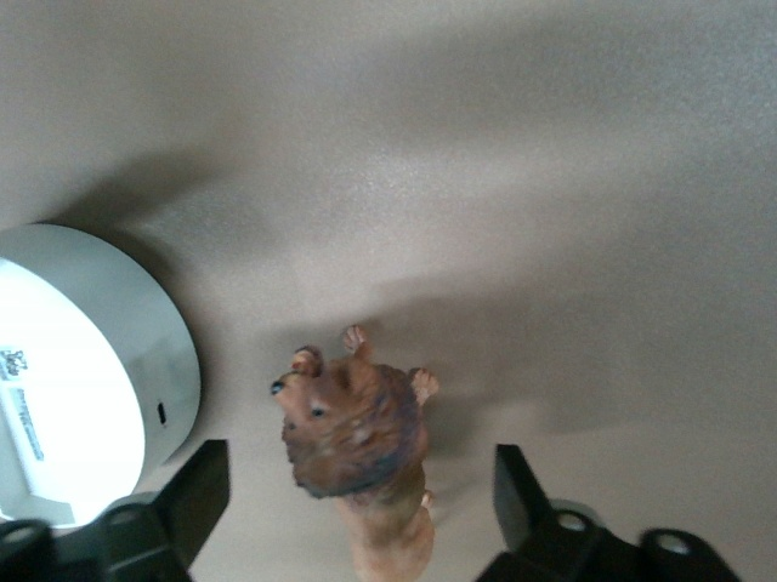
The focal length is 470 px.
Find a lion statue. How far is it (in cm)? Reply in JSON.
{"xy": [357, 443], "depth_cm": 10.5}
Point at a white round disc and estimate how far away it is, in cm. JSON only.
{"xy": [84, 376], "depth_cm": 16.0}
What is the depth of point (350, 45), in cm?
14.4
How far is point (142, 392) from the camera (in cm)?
16.1
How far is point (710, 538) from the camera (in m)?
0.17
